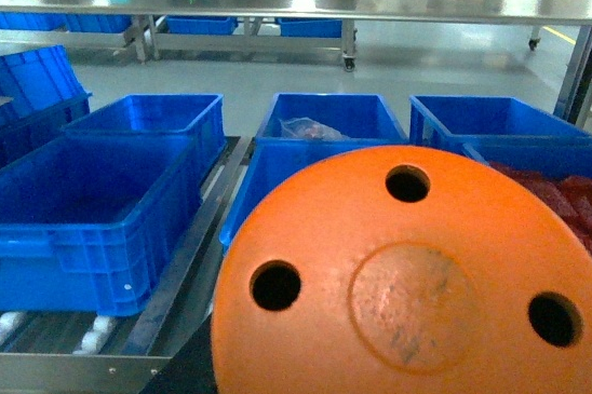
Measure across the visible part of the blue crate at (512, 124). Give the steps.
True size ≈ 43.2 cm
Opposite edges: (411, 124), (570, 124)
Apparent size = 570 − 411 = 159 px
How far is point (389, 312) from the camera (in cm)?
7.1
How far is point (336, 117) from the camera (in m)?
1.432
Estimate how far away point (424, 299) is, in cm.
7.1
